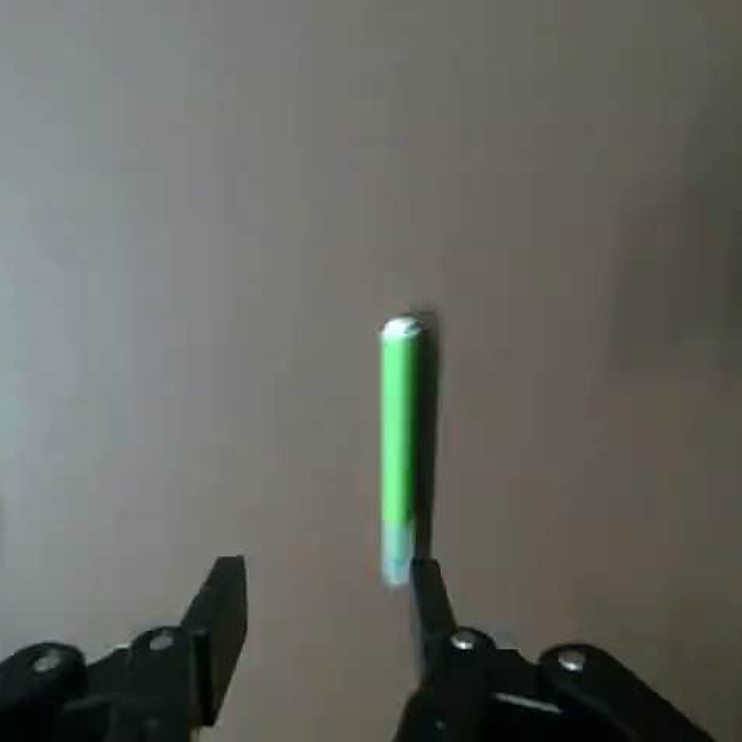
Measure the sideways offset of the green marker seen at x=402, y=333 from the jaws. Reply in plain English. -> It's 2.5 cm right.
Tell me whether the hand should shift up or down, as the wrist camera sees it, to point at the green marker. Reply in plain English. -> Go up.
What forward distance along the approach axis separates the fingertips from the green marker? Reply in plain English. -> 10.4 cm ahead.
